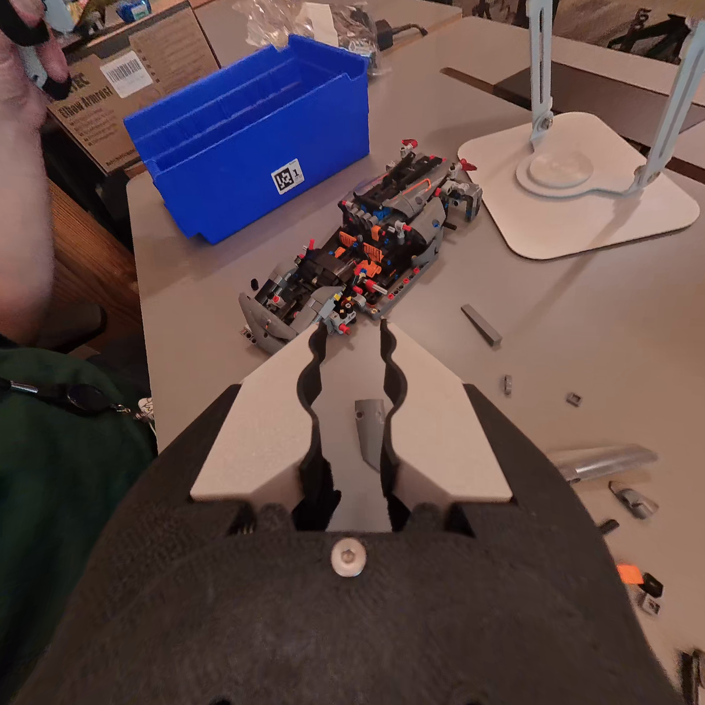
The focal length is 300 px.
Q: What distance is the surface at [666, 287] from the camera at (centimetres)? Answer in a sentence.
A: The estimated depth of the surface at [666, 287] from the camera is 25 centimeters.
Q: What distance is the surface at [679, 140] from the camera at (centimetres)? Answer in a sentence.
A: The estimated depth of the surface at [679, 140] from the camera is 32 centimeters.
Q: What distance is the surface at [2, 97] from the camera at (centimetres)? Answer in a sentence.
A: The estimated depth of the surface at [2, 97] from the camera is 29 centimeters.
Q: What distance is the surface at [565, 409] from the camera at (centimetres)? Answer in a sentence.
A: The estimated depth of the surface at [565, 409] from the camera is 22 centimeters.
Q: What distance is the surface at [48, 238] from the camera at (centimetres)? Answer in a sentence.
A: The estimated depth of the surface at [48, 238] from the camera is 36 centimeters.
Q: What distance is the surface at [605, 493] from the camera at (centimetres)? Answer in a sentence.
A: The estimated depth of the surface at [605, 493] from the camera is 19 centimeters.
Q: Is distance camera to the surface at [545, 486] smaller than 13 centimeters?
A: Yep.
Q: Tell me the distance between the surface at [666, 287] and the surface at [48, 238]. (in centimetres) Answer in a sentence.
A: The actual distance between the surface at [666, 287] and the surface at [48, 238] is close to 65 centimeters.
